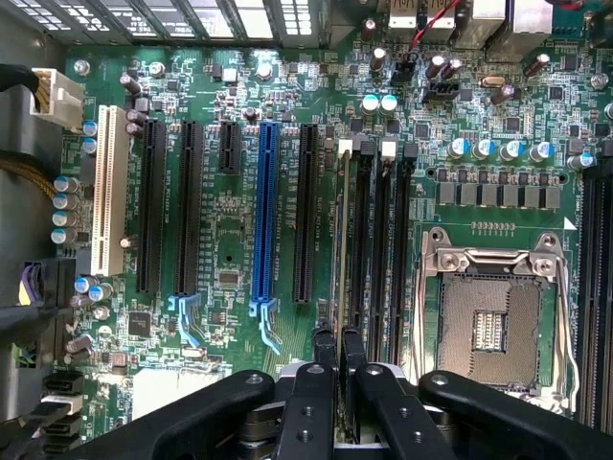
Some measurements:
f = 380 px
1. Looking at this photo, what's the depth of the surface at (171, 217)? Reply in plain English.
The surface at (171, 217) sits 0.201 metres from the camera.
2. Looking at this photo, what's the depth of the surface at (27, 23)? Reply in plain English.
The surface at (27, 23) sits 0.185 metres from the camera.
3. Looking at this photo, what's the depth of the surface at (606, 130)? Reply in plain English.
The surface at (606, 130) sits 0.188 metres from the camera.
4. Looking at this photo, what's the depth of the surface at (217, 323)? Reply in plain English.
The surface at (217, 323) sits 0.200 metres from the camera.
